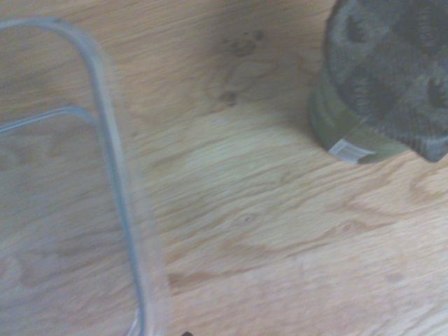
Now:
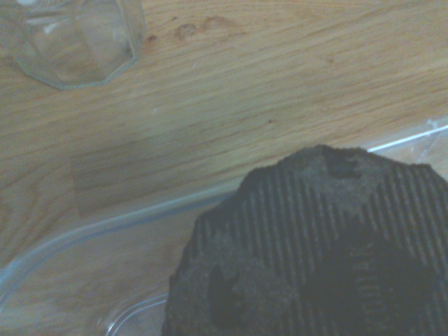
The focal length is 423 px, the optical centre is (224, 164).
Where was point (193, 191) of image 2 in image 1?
out of view
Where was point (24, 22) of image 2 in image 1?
out of view
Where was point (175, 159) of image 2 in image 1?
out of view
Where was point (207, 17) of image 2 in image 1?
out of view
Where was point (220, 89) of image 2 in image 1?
out of view
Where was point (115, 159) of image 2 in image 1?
out of view
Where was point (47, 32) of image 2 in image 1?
out of view
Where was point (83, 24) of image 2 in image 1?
out of view
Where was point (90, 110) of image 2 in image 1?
out of view
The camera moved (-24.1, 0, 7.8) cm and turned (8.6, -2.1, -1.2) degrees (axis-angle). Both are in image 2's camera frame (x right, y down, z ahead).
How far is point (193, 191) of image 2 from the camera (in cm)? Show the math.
Match in image 1: out of view, so can't triangulate
Estimated depth ≈ 20.0 cm
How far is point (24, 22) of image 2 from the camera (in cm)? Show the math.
Match in image 1: out of view, so can't triangulate
Estimated depth ≈ 17.3 cm
